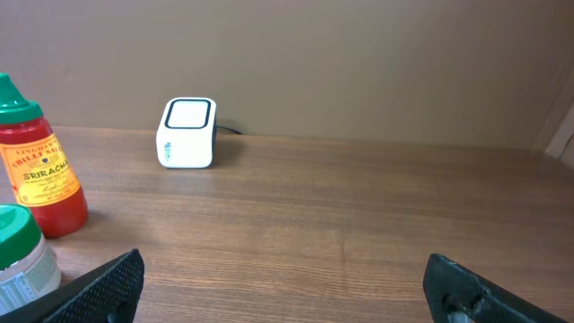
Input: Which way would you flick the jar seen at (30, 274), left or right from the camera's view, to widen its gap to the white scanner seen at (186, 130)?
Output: left
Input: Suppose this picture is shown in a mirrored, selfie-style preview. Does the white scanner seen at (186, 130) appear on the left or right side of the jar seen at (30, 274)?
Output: left
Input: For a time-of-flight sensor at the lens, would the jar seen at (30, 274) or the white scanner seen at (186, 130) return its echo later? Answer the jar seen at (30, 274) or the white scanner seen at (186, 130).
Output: the white scanner
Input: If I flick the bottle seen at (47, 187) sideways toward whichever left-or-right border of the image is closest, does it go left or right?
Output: left
